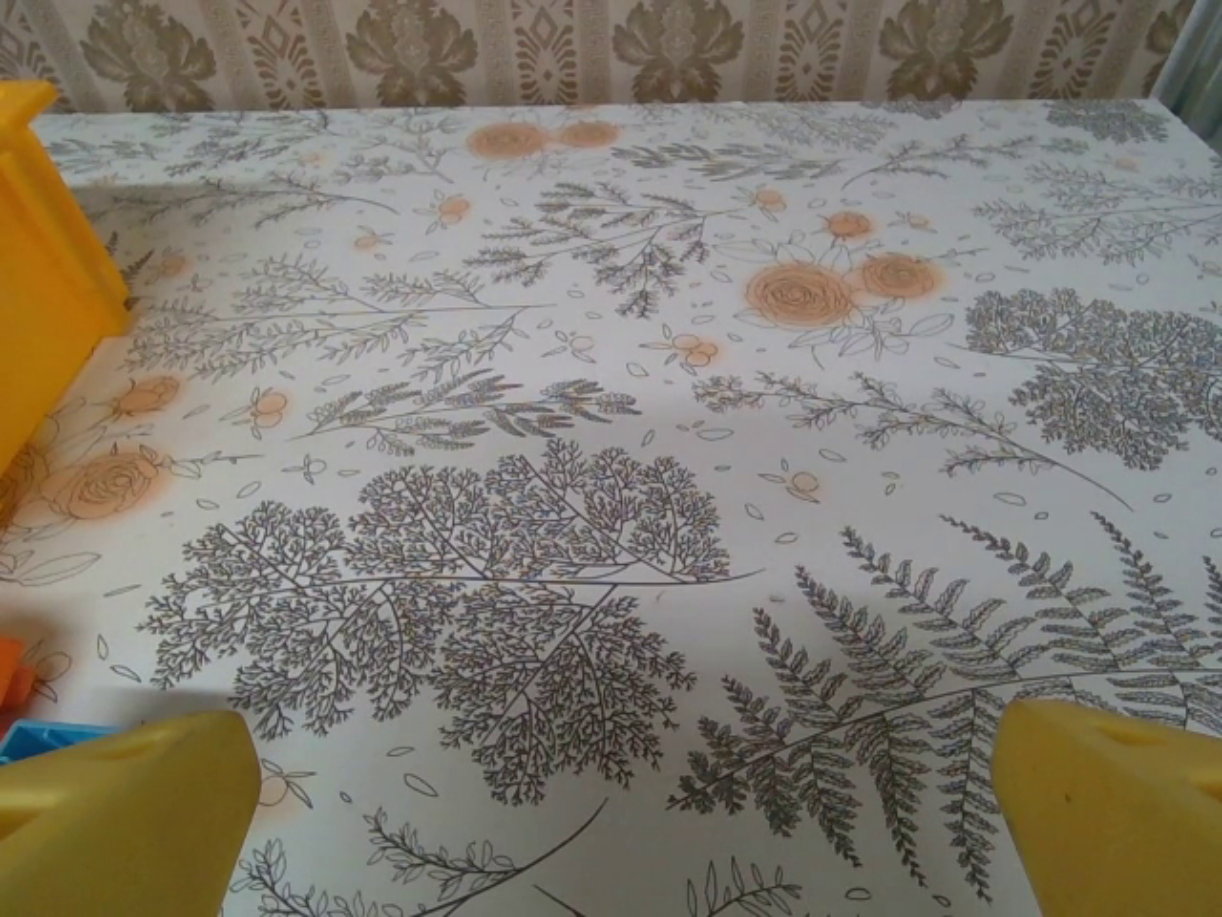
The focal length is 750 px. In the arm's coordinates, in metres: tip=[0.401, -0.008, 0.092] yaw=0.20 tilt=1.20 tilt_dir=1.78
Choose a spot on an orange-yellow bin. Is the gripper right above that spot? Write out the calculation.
Orange-yellow bin: pixel (62, 285)
Spot straight below the gripper: (634, 901)
Offset right in the image ≈ -0.185 m
Offset up in the image ≈ 0.173 m
Image right, in the arm's axes = (cos(yaw), sin(yaw)) = (cos(0.20), sin(0.20)) = (0.980, 0.199)
Image up, in the arm's axes = (-sin(yaw), cos(yaw)) = (-0.199, 0.980)
Move = offset right × image right + offset up × image up = -0.185 × (0.980, 0.199) + 0.173 × (-0.199, 0.980) = (-0.216, 0.133) m
Goal = tip + move = (0.401, -0.008) + (-0.216, 0.133) = (0.185, 0.125) m
Distance to move = √((-0.216)² + 0.133²) = 0.254 m
Lined up (within 0.02 m)? 0.254 ≥ 0.02, so no
